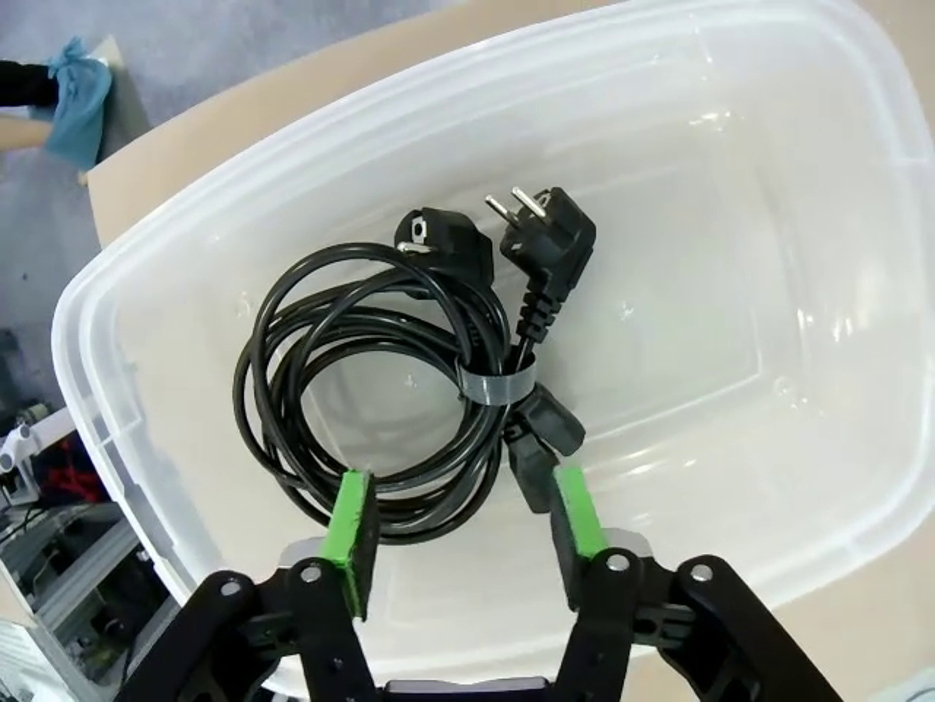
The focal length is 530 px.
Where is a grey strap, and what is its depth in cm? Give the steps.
Location: (494, 391)
Edge pixels: (461, 387), (535, 382)
Apparent size = sqrt((535 - 461)**2 + (387 - 382)**2) = 74 px
Real size ~ 2.9 cm
Distance = focal length * real size / apparent size = 530 * 2.9 / 74 = 20.8 cm
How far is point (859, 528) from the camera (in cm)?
16.5
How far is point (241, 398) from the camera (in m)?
0.239
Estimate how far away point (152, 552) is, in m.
0.188
